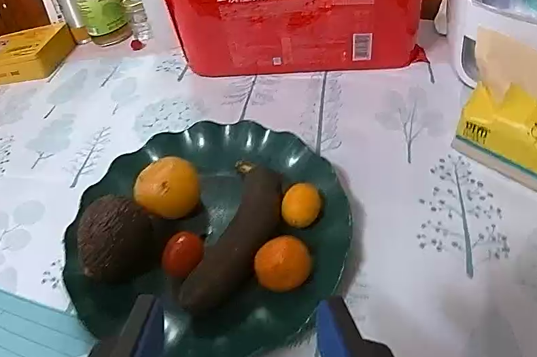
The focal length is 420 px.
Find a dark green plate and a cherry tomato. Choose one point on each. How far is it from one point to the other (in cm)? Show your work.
Dark green plate: pixel (101, 313), depth: about 30.3 cm
Cherry tomato: pixel (182, 253), depth: about 30.7 cm
Gap in the image plane: about 8.1 cm
Depth gap = 30.7 - 30.3 = 0.4 cm
Straight-line distance = sqrt(gap in the image plane^2 + depth gap^2) = sqrt(8.1^2 + 0.4^2) = 8.1 cm
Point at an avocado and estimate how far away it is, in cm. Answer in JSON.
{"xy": [114, 237], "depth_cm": 30.5}
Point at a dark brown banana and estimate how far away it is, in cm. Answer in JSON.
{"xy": [234, 242], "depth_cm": 30.2}
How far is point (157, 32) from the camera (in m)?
0.561
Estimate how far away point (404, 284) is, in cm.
29.6
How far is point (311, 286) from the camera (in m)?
0.294
